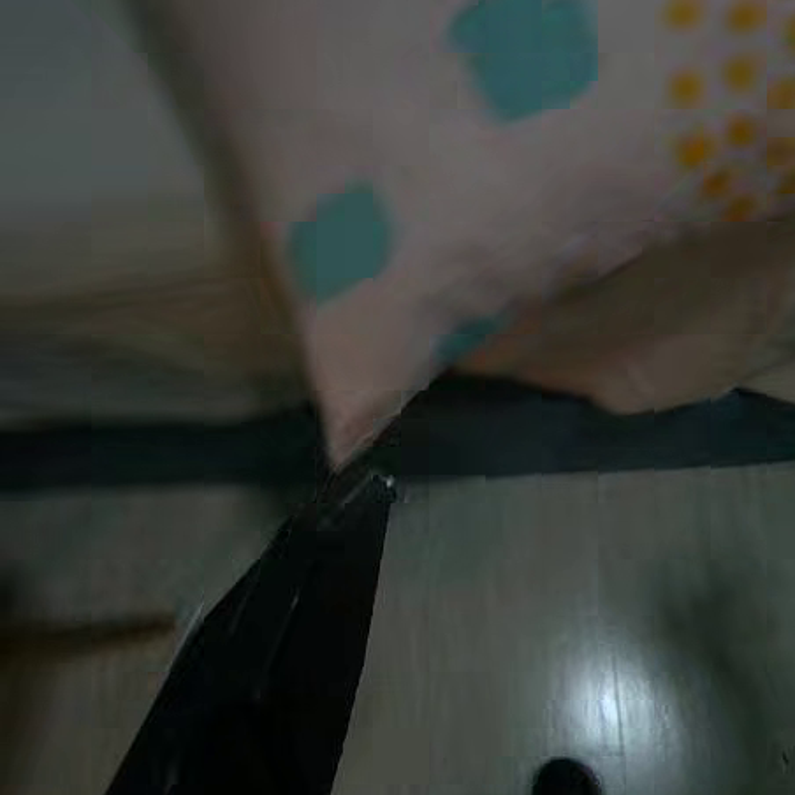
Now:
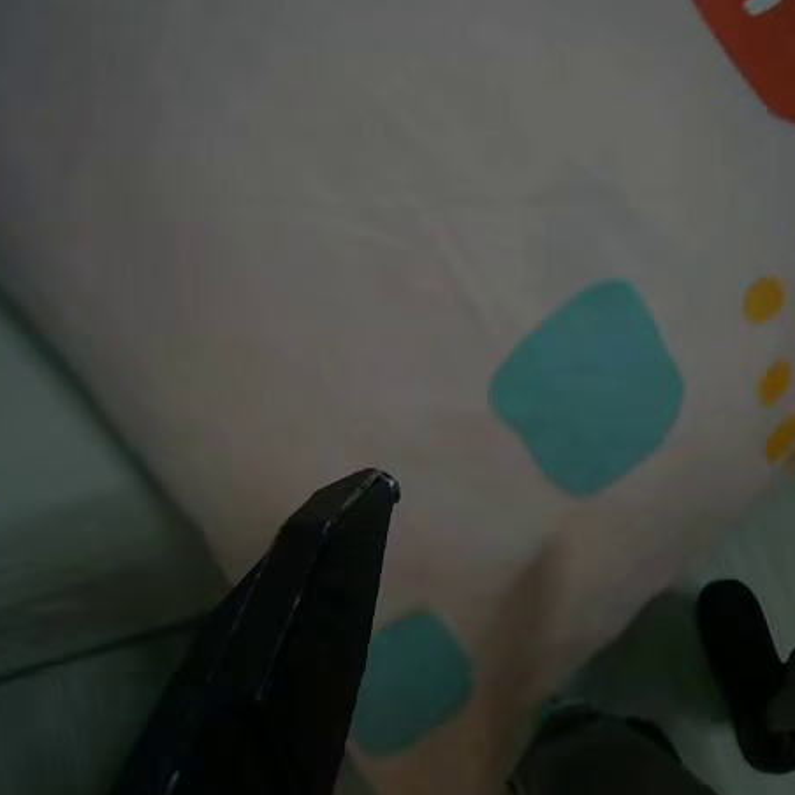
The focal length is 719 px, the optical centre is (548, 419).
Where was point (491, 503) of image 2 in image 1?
[346, 156]
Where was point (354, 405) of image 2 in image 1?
[260, 75]
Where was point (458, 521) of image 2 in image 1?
[320, 165]
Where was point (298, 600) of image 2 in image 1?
on the gripper
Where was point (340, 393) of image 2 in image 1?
[252, 66]
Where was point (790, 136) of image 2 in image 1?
out of view
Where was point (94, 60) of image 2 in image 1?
out of view
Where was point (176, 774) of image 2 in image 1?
on the gripper
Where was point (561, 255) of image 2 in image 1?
out of view
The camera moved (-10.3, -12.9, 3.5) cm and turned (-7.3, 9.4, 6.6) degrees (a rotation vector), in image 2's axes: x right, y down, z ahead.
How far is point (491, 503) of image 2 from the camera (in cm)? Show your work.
Match in image 1: (346, 156)
Lens distortion: small
Without the rotation = (346, 156) rotated by (7.3, -9.4, -6.6) degrees = (156, 60)
Shift in y = 60 - 503 = -443 px
Pixels from centre = 60 - 419 = -359 px
Depth = (focal length · move down - pixels from centre · move ahead) / shift = (719 · (-12.9) - (-359) · 3.5) / (-443) = (-9275.1 - (-1256.5)) / (-443) = -8018.6 / (-443) = 18.1 cm
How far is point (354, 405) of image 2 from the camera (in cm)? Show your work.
Match in image 1: (260, 75)
Lens distortion: small
Without the rotation = (260, 75) rotated by (7.3, -9.4, -6.6) degrees = (31, -36)
Shift in y = -36 - 405 = -441 px
Pixels from centre = -36 - 419 = -455 px
Depth = (focal length · move down - pixels from centre · move ahead) / shift = (719 · (-12.9) - (-455) · 3.5) / (-441) = (-9275.1 - (-1592.5)) / (-441) = -7682.6 / (-441) = 17.4 cm
